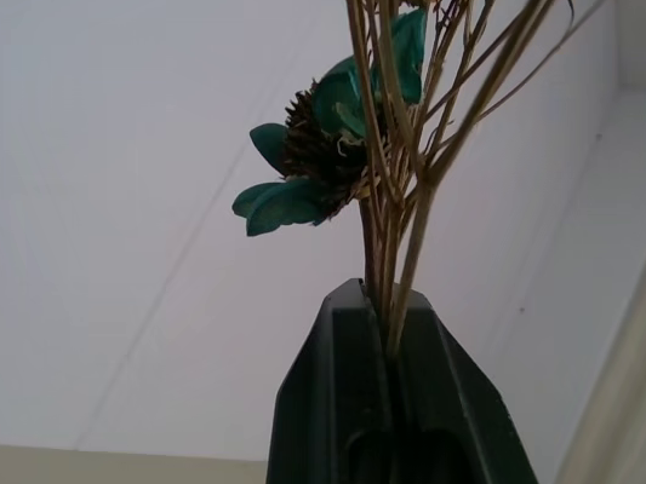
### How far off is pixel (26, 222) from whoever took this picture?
roughly 44.6cm

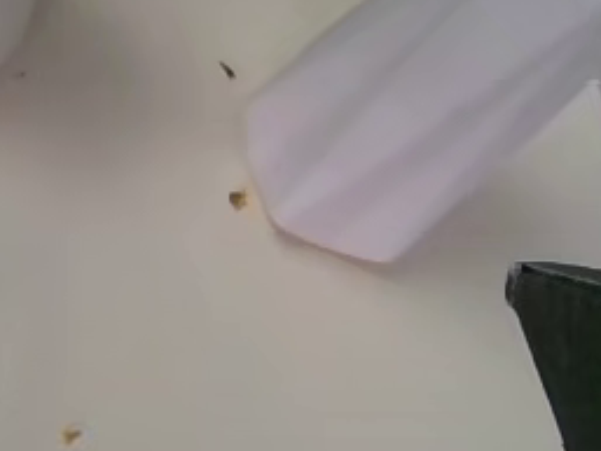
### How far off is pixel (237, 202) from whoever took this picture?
roughly 32.9cm

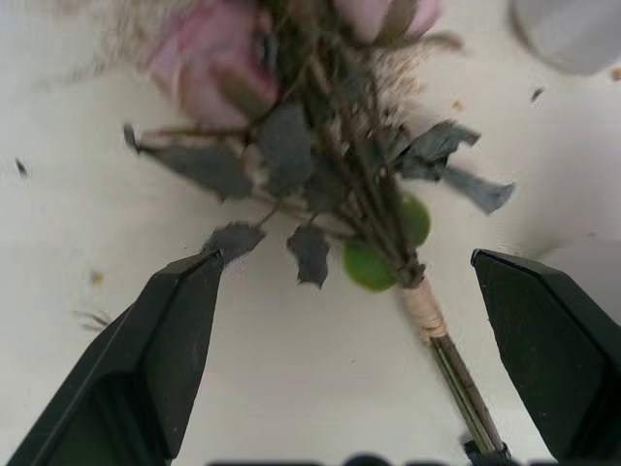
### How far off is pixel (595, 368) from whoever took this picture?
roughly 6.2cm

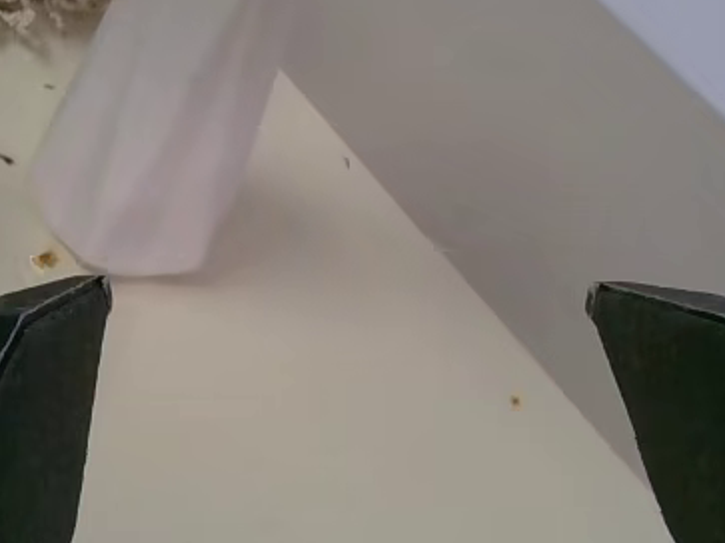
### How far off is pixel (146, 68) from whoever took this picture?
roughly 23.6cm

